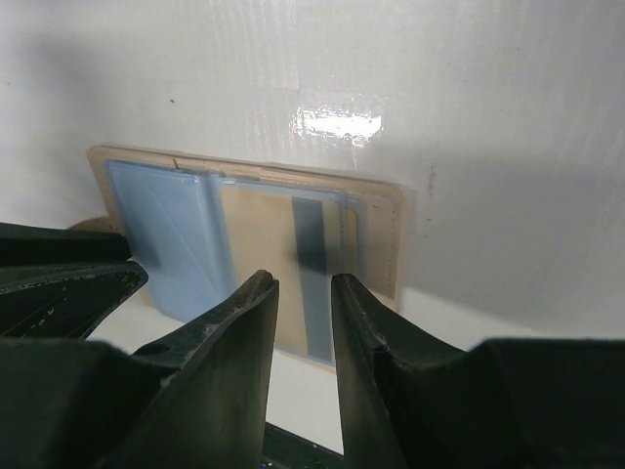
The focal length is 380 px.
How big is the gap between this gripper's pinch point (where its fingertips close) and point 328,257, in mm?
17

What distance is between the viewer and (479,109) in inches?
4.40

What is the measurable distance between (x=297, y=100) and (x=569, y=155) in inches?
3.40

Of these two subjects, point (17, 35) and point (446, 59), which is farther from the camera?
point (17, 35)

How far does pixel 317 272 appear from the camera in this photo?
0.167 meters

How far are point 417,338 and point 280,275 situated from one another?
0.104 meters

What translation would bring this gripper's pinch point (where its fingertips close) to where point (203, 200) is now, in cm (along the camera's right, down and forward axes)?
(-4.6, -3.3, 2.4)

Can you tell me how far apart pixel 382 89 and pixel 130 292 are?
159 millimetres

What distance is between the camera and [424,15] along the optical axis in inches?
4.17

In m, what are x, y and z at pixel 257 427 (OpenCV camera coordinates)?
(-0.014, 0.051, 0.098)

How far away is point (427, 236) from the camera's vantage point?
0.456ft

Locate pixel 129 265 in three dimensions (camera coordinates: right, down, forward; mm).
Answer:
(-92, 17, 195)

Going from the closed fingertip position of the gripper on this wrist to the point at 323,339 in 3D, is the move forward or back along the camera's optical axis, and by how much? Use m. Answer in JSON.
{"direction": "forward", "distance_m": 0.038}

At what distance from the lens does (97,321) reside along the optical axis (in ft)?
0.621

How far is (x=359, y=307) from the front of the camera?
100mm

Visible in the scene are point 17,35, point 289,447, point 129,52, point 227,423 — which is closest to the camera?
point 227,423

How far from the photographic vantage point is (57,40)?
168 mm

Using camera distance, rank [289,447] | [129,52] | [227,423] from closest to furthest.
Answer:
[227,423] → [129,52] → [289,447]

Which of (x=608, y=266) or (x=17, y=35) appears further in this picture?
(x=17, y=35)

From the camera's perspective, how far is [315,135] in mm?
138

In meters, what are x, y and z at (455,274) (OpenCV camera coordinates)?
(0.054, 0.016, 0.142)

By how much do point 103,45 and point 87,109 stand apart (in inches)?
1.42

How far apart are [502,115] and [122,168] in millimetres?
166

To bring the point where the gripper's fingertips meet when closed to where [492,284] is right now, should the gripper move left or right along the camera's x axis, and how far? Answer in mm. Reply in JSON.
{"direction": "right", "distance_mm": 68}

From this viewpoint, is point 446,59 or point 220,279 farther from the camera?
point 220,279

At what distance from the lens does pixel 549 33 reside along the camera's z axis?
0.096 metres
